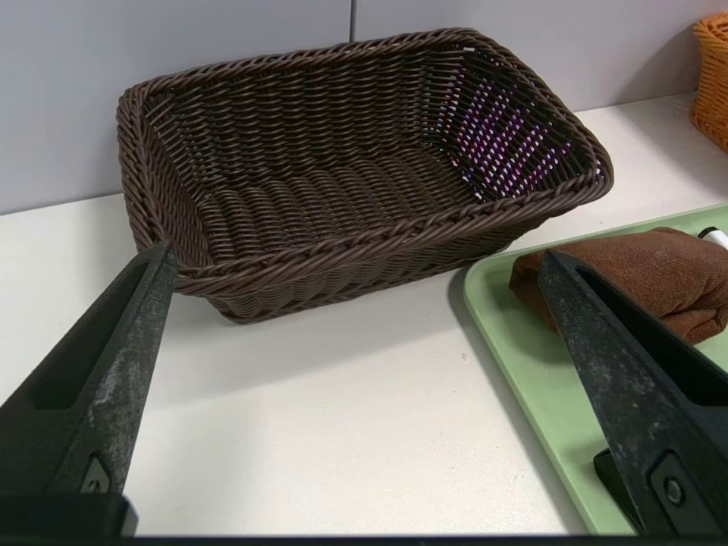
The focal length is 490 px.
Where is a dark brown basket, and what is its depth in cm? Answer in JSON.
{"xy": [340, 167], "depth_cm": 43.5}
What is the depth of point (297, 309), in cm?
34.9
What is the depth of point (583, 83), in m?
0.480
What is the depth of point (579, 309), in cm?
10.3
